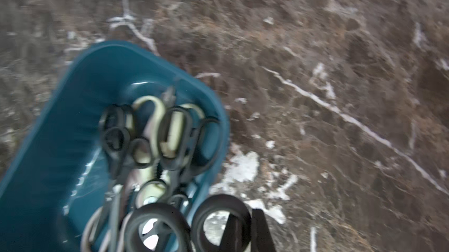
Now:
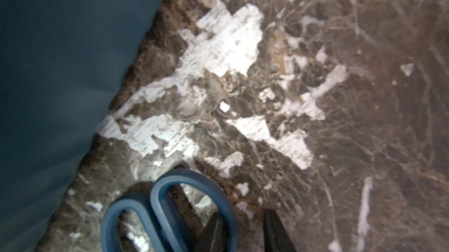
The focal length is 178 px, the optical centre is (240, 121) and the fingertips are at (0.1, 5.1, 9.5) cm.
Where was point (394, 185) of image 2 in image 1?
[326, 231]
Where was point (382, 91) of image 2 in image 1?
[314, 185]
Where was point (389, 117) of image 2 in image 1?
[319, 197]
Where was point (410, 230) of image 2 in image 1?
out of view
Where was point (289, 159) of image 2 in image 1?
[274, 219]
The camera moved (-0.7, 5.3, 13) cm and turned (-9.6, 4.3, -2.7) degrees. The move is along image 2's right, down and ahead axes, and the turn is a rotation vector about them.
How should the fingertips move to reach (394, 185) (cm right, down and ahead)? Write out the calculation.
In image 1: (326, 231)
Lens distortion: small
Corrected for the turn = (326, 231) rotated by (9.6, -4.3, 2.7) degrees = (300, 194)
Parallax in x = 300 − 394 = -94 px
Pixels from centre = 300 − 240 = 60 px
Depth = (focal length × move right − pixels from centre × move ahead) / parallax = (178 × (-0.7) − 60 × 13) / (-94) = (-124.6 − 780) / (-94) = -904.6 / (-94) = 9.6 cm
Right of the camera ≈ 8.3 cm
Down from the camera ≈ 3.3 cm
Offset = (right, down, depth) − fingertips = (8.3, 3.3, 9.6) − (0.1, 5.1, 9.5) = (8.2, -1.8, 0.1) cm
Between the fingers? no
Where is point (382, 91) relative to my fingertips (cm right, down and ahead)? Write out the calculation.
In image 1: (314, 185)
Lens distortion: small
Corrected for the turn = (314, 185) rotated by (9.6, -4.3, 2.7) degrees = (294, 155)
Parallax in x = 294 − 382 = -88 px
Pixels from centre = 294 − 240 = 54 px
Depth = (focal length × move right − pixels from centre × move ahead) / parallax = (178 × (-0.7) − 54 × 13) / (-88) = (-124.6 − 702) / (-88) = -826.6 / (-88) = 9.4 cm
Right of the camera = (x − centre x) × depth / focal length = (382 − 240) × 9.4 / 178 = 7.5 cm
Down from the camera = (y − centre y) × depth / focal length = (91 − 121) × 9.4 / 178 = -1.6 cm
Offset = (right, down, depth) − fingertips = (7.5, -1.6, 9.4) − (0.1, 5.1, 9.5) = (7.4, -6.7, -0.1) cm
Between the fingers? no
